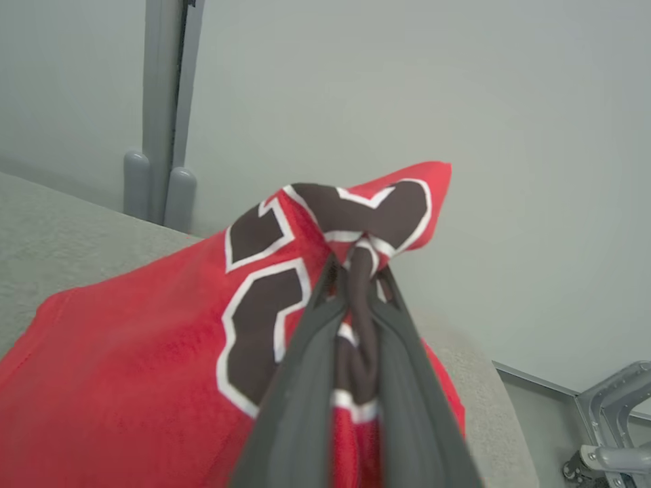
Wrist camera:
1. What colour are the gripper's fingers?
The gripper's fingers are dark grey.
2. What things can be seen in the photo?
A piece of fabric, gripper fingers, a table, pale panels and a metal frame with a caster
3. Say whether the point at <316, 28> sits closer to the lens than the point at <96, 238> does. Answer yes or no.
No.
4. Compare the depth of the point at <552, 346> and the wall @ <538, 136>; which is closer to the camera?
The wall @ <538, 136>.
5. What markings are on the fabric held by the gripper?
It has large, blocky dark shapes outlined in white.
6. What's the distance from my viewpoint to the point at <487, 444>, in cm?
About 24.2 centimetres.
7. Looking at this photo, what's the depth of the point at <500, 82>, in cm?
About 39.8 centimetres.
